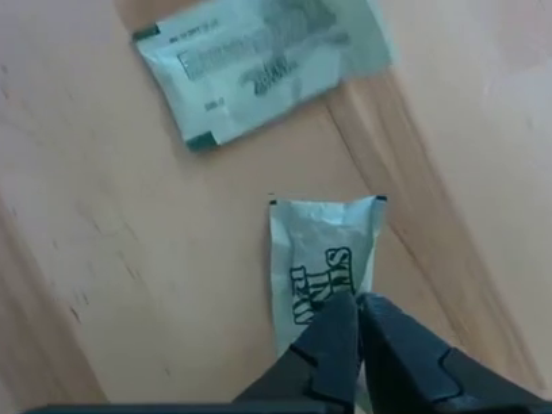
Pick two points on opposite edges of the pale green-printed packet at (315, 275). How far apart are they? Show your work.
Actual size ≈ 2.6 cm
Edge pixels: (271, 277), (372, 274)
Apparent size = sqrt((372 - 271)^2 + (277 - 274)^2) = 101 px
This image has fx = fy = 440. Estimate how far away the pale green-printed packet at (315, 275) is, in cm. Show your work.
Distance = focal length * actual size / apparent size = 440 * 2.6 / 101 = 11.3 cm
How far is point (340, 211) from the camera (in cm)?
11.3
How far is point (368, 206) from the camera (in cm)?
11.4
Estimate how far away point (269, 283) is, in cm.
11.1
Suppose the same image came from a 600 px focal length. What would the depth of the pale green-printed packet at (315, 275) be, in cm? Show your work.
Distance = focal length * actual size / apparent size = 600 * 2.6 / 101 = 15.4 cm
